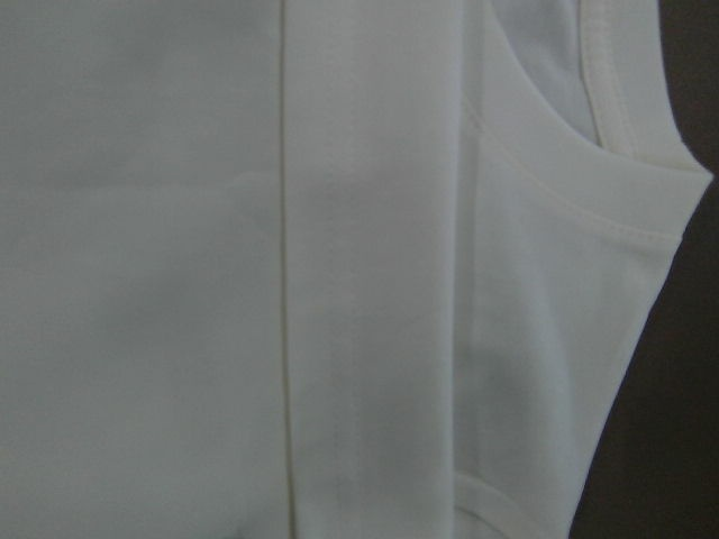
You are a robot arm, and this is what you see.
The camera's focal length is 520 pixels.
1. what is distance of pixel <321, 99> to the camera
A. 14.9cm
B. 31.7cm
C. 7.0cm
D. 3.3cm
A
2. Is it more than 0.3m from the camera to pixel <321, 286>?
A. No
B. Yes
A
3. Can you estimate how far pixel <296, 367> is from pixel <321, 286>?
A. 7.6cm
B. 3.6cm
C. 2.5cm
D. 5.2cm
C
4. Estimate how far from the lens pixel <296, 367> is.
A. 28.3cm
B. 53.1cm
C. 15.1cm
C
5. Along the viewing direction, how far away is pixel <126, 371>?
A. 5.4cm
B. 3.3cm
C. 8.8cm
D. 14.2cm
D
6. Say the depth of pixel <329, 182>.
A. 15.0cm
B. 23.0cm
A
